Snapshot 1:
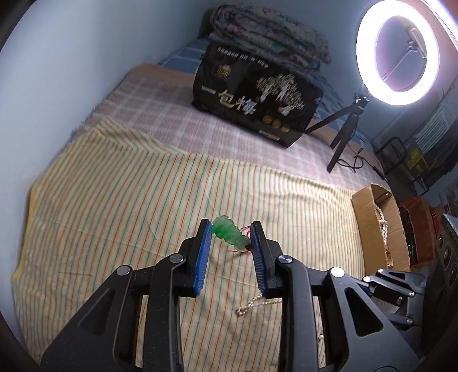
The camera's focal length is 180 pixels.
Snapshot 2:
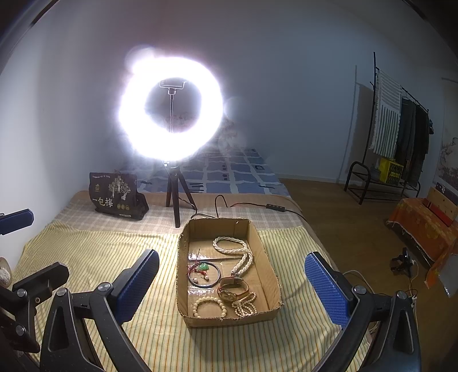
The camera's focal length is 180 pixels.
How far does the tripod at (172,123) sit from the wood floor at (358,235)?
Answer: Straight line: 1.371 m.
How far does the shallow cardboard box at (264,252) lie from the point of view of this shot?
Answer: It's about 0.360 m away.
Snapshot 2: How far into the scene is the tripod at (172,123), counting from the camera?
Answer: Roughly 0.428 m from the viewpoint.
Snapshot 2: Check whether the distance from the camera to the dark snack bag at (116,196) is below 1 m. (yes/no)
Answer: yes
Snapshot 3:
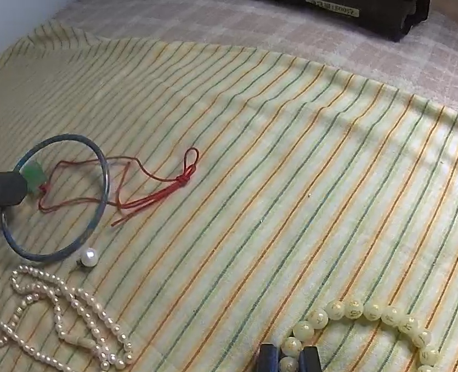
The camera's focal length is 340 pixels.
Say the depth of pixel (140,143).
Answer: Roughly 0.186 m from the viewpoint.
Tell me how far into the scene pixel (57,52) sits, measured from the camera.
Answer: Maybe 0.287 m.
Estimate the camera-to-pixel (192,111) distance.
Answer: That's 0.193 m.
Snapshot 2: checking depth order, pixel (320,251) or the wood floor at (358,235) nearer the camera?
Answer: Closer: pixel (320,251)
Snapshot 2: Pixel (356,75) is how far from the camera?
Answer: It's 1.296 m away.
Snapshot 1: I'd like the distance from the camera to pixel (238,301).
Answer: Close to 0.179 m.
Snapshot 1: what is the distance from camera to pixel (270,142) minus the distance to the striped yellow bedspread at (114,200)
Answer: The gap is 0.167 m.
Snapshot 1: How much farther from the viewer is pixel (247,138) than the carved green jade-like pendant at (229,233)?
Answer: 0.221 m, approximately.
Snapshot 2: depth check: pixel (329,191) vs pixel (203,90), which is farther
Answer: Pixel (329,191) sits farther back.
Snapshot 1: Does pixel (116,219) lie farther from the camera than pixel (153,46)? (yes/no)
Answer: no
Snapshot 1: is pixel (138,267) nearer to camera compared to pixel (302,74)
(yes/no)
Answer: yes
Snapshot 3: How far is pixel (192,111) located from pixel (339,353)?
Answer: Just about 0.148 m.
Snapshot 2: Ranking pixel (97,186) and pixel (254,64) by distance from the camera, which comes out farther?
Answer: Pixel (254,64) is more distant.
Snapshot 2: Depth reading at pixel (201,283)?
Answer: 0.337 m from the camera.
